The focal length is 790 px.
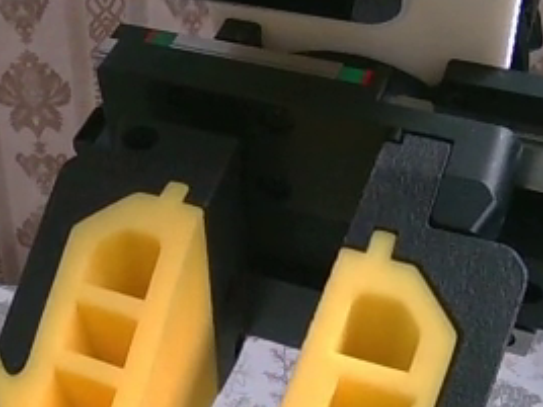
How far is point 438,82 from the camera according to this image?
5.77 inches

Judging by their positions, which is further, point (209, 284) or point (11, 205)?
point (11, 205)

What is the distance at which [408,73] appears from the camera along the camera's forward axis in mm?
146

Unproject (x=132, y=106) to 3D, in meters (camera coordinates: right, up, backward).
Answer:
(-0.025, 0.017, -0.140)

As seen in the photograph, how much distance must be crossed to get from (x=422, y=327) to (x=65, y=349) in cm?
5.2

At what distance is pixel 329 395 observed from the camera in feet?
0.350

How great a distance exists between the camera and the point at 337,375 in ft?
0.353

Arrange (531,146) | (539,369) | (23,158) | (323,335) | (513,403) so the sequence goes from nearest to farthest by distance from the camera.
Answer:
(323,335) < (531,146) < (513,403) < (539,369) < (23,158)

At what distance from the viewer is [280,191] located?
0.471 feet

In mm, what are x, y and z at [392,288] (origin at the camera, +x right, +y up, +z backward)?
(17, -12, -113)

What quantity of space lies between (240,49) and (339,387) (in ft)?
0.209

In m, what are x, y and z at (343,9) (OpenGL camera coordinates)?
(0.009, 0.025, -0.111)

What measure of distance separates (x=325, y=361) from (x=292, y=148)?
0.136ft

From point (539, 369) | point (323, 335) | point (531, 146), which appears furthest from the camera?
point (539, 369)

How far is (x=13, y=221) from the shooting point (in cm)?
72.8

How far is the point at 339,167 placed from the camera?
13.6 cm

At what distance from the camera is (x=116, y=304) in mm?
118

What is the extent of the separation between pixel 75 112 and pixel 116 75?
57.0 centimetres

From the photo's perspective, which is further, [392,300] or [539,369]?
[539,369]

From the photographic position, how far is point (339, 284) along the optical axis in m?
0.113

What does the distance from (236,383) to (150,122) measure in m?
0.438

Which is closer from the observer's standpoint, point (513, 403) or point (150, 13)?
point (513, 403)
